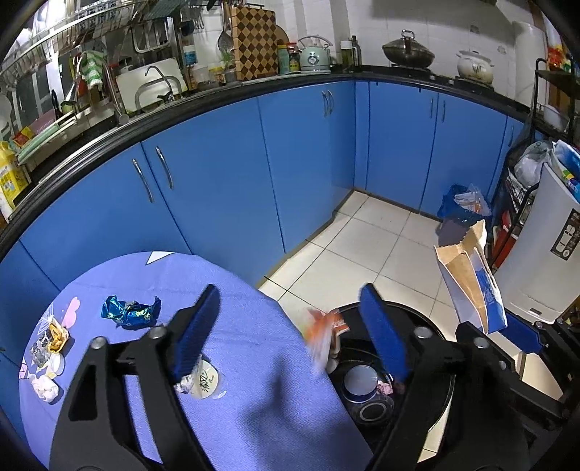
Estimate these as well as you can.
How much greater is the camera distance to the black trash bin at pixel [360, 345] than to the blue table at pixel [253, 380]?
20.4 cm
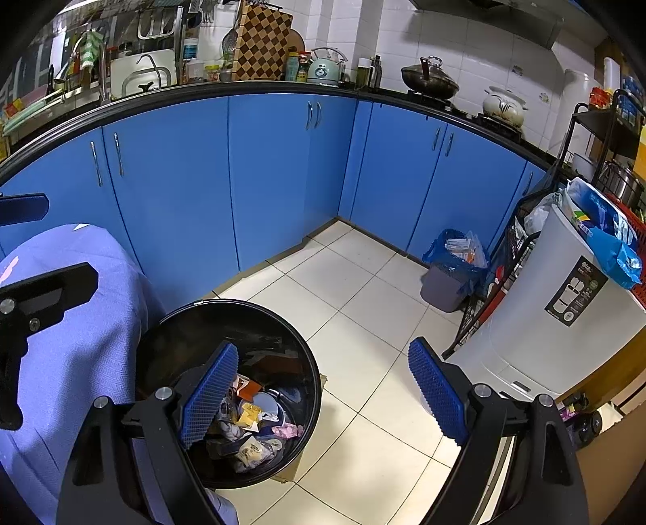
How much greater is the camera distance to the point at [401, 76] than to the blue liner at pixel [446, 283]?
24.1 cm
